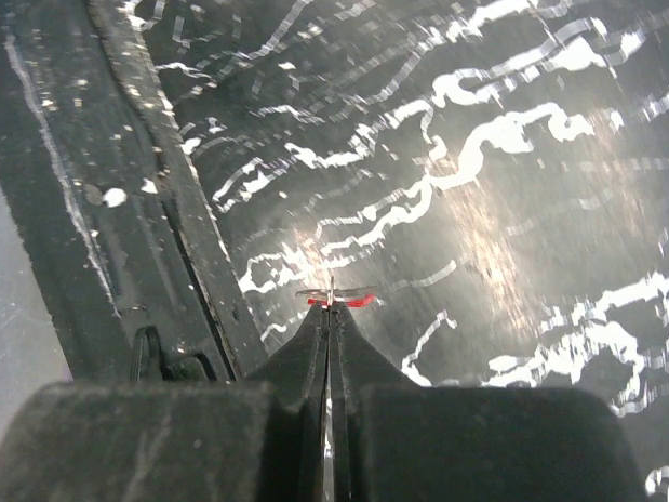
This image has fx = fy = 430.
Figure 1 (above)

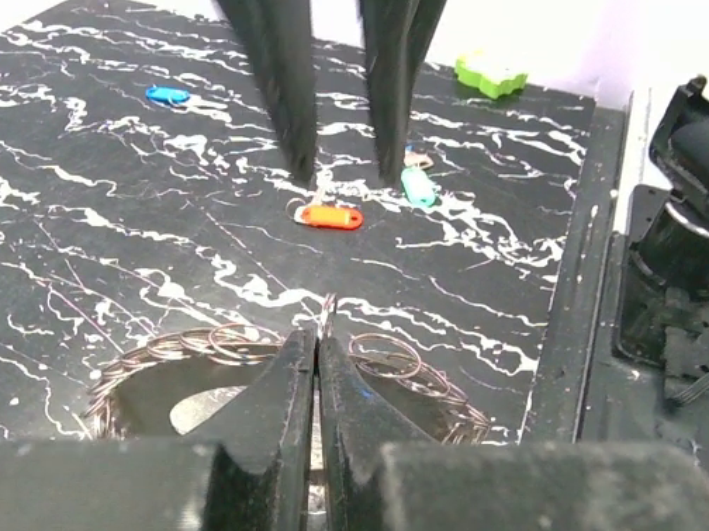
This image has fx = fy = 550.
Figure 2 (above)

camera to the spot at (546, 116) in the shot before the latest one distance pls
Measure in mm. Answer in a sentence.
The image puts the spot at (546, 116) in the shot before the latest one at a depth of 258 mm.
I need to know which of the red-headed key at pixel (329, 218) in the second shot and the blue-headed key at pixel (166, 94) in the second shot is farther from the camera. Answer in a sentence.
Measured from the camera, the farther of the red-headed key at pixel (329, 218) in the second shot and the blue-headed key at pixel (166, 94) in the second shot is the blue-headed key.
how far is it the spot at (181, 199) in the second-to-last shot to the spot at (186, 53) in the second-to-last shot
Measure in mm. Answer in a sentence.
distance from the spot at (181, 199) in the second-to-last shot to the spot at (186, 53) in the second-to-last shot is roughly 103 mm
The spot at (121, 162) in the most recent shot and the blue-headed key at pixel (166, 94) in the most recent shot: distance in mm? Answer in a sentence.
The vector from the spot at (121, 162) in the most recent shot to the blue-headed key at pixel (166, 94) in the most recent shot has a length of 119 mm.
